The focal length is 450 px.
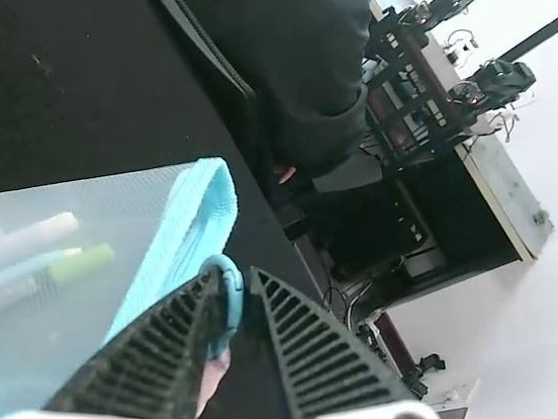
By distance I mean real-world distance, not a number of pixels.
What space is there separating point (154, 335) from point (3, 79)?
0.362 meters

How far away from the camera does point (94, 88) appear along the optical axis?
433 millimetres

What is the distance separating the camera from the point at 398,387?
0.289 ft

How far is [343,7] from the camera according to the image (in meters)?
0.573

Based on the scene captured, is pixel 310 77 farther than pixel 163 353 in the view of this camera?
Yes

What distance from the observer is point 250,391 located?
38.4 cm

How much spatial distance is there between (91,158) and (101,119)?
0.154 ft

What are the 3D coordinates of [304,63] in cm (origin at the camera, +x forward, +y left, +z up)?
(58.8, -3.3, 18.8)

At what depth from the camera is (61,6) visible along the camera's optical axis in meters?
0.456

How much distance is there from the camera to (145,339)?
0.099 m

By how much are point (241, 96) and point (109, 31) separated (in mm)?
158

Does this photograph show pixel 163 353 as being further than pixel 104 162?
No

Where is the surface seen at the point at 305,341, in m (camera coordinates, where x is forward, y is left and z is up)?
(0.101, -0.006, -0.029)

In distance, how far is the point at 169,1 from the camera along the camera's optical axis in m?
0.560

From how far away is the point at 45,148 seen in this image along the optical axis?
1.214 feet

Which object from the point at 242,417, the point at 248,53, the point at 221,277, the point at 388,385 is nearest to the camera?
the point at 388,385

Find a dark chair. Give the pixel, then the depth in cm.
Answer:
(298,65), 59.0 cm
